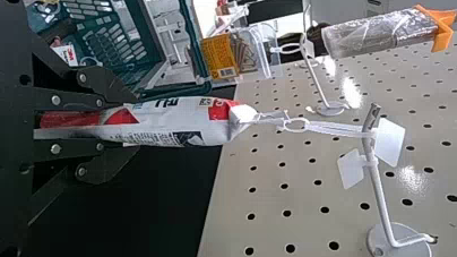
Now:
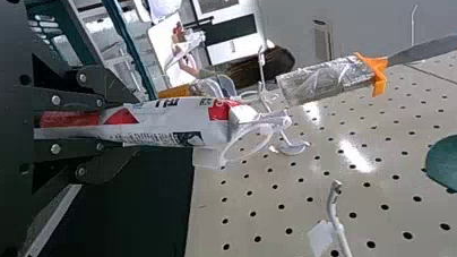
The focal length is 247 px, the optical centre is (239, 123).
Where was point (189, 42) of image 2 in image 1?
[232, 15]
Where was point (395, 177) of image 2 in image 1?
[445, 143]
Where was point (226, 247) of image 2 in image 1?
[252, 190]
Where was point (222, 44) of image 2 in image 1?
[265, 22]
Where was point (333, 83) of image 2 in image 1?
[385, 35]
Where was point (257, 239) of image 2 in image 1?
[283, 186]
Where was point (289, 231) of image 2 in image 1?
[317, 183]
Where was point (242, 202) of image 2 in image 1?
[272, 153]
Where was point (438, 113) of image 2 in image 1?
out of view
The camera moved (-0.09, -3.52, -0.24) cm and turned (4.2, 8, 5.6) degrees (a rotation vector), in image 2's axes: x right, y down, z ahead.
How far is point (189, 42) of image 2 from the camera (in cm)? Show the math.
Same point in image 1: (232, 15)
Lens distortion: small
With the camera's turn undone = (232, 15) rotated by (-4.2, -8, -5.6) degrees = (188, 37)
Disparity in y = 37 - 42 = -5 px, too small to triangulate
Depth ≈ 189.1 cm
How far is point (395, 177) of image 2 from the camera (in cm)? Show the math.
Same point in image 1: (445, 143)
Lens distortion: small
With the camera's turn undone = (445, 143) rotated by (-4.2, -8, -5.6) degrees = (395, 142)
Disparity in y = 142 - 177 = -35 px
Pixels from centre = 142 - 123 = 19 px
Depth = (focal length * move down - pixels from centre * move ahead) / disparity = (247 * (-3.52) - 19 * (-0.24)) / (-35) = (-869.44 - (-4.56)) / (-35) = -864.88 / (-35) = 24.7 cm
